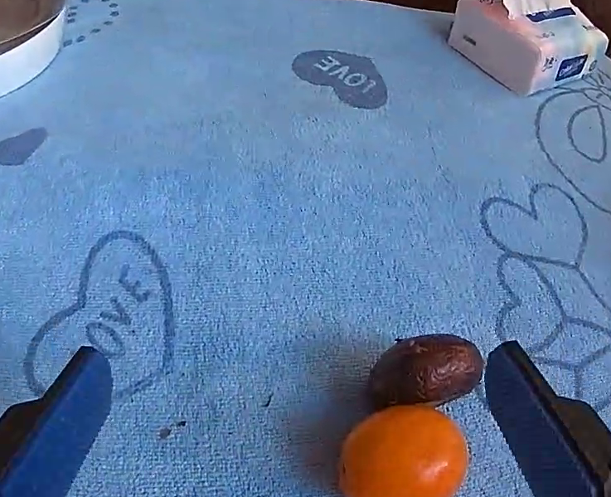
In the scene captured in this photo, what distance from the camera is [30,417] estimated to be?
8.0 cm

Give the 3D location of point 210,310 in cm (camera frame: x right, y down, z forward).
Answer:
(-3.8, 2.5, 20.1)

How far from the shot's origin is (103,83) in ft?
0.961

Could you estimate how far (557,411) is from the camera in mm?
82

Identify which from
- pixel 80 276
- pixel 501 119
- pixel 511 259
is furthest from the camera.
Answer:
pixel 501 119

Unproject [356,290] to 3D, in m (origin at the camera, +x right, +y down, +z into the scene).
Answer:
(0.022, 0.018, 0.218)

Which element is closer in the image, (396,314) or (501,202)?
(396,314)

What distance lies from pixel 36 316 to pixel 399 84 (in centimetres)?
27.5

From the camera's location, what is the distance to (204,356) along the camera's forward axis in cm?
18.7

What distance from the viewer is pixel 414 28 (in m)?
0.411

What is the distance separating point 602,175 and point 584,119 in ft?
0.235

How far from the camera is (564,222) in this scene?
0.265 m

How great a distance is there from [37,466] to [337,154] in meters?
0.230

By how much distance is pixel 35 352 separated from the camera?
17.3 centimetres

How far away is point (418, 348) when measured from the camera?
0.534 feet

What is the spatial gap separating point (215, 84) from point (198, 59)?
0.035 metres

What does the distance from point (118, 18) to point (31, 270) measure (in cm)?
25.0

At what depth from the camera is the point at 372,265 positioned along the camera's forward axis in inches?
8.99

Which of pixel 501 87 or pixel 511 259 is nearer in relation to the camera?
pixel 511 259

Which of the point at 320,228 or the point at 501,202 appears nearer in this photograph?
the point at 320,228

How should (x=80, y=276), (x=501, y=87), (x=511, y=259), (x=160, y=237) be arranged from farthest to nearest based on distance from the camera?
1. (x=501, y=87)
2. (x=511, y=259)
3. (x=160, y=237)
4. (x=80, y=276)

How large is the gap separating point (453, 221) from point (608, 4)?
94.2 cm

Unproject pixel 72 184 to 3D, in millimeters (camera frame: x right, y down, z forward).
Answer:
(-114, -30, 231)
